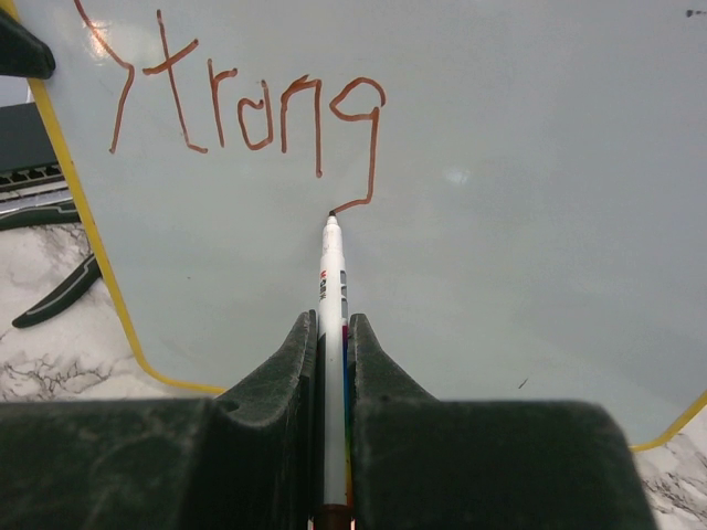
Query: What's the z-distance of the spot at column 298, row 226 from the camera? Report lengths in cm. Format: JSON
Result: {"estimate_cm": 20.4}
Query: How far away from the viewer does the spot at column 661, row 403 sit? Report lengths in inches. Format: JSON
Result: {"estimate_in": 9.9}
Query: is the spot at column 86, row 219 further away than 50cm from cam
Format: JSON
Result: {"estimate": false}
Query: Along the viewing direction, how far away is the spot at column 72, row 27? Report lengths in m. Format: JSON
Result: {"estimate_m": 0.158}
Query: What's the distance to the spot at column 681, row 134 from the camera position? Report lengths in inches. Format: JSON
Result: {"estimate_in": 6.1}
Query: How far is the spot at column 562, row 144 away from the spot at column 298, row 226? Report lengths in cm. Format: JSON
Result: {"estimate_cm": 11.6}
